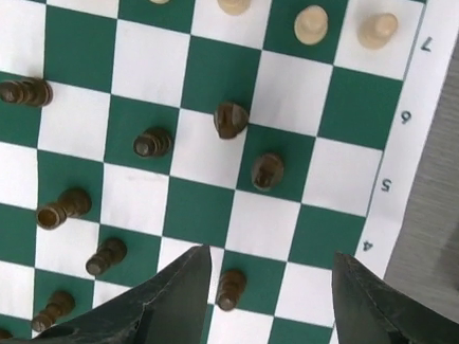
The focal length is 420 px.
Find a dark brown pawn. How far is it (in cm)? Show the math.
Position in the image: (74, 203)
Edge pixels: (36, 221), (88, 196)
Span in pixels = sqrt((88 - 36)^2 + (221 - 196)^2) = 58 px
Real span ≈ 3.1 cm
Distance from the camera = focal length * real span / span in pixels = 420 * 3.1 / 58 = 22.4 cm
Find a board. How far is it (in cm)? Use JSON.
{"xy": [130, 64], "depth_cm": 21.2}
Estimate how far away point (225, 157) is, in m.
0.225
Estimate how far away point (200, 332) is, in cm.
13.2
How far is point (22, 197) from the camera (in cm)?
23.5
